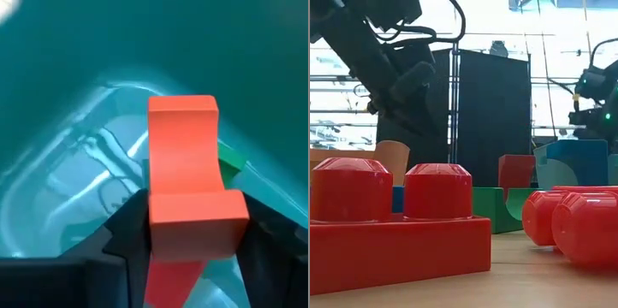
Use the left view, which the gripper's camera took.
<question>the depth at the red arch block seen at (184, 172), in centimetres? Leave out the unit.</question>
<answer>10.5</answer>
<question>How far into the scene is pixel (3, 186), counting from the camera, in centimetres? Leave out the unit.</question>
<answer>16.7</answer>
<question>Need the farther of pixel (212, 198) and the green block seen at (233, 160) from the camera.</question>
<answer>green block seen at (233, 160)</answer>
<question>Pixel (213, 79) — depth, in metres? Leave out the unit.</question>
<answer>0.169</answer>
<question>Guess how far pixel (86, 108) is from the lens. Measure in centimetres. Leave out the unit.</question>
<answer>18.4</answer>
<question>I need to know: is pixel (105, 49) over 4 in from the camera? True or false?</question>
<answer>true</answer>
